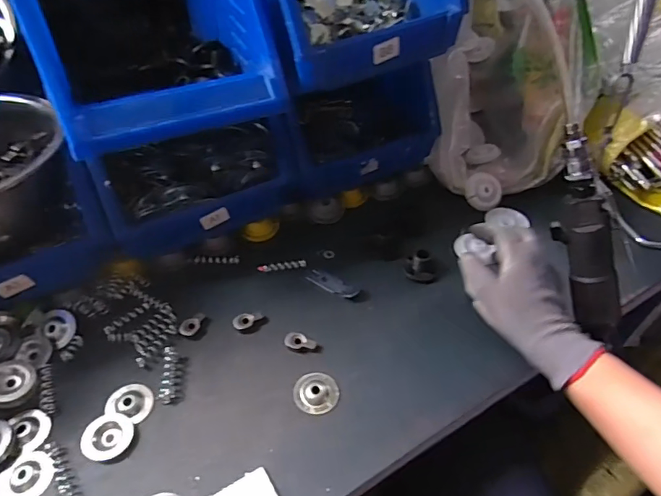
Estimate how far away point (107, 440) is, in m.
0.40
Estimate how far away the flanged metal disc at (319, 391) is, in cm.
42.8
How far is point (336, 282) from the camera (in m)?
0.52
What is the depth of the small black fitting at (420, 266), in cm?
52.4
